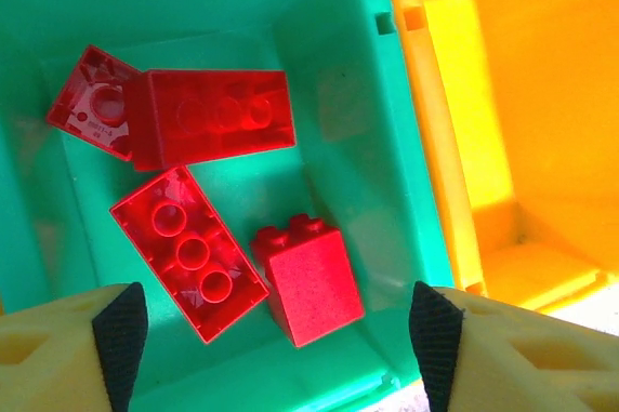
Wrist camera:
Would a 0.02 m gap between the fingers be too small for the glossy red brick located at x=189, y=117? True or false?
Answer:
true
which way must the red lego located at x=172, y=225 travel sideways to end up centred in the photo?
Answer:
right
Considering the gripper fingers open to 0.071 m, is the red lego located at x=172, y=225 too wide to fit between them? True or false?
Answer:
false
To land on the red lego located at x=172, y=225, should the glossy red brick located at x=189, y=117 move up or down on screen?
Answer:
down
